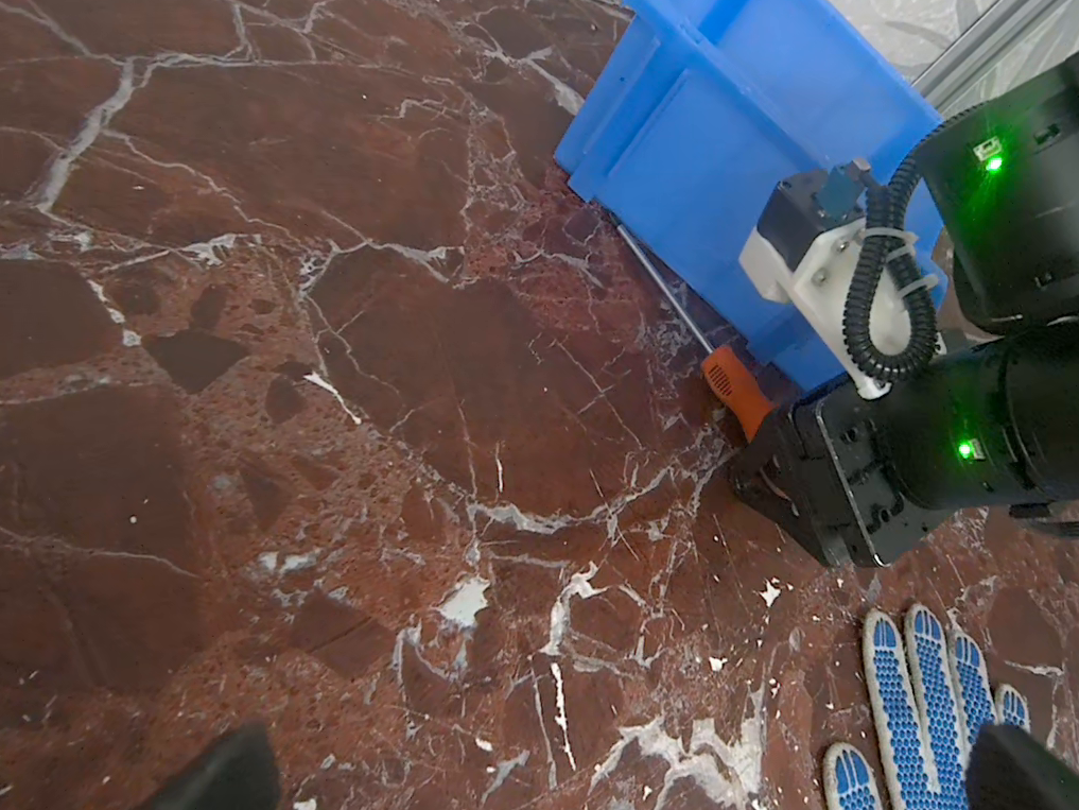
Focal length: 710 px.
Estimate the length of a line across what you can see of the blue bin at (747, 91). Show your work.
Actual size ≈ 17.2 cm
Edges: (659, 257), (863, 37)
Apparent size = sqrt((863 - 659)^2 + (257 - 37)^2) = 300 px
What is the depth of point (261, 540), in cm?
24.6
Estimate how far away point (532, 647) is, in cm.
27.9
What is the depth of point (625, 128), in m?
0.372
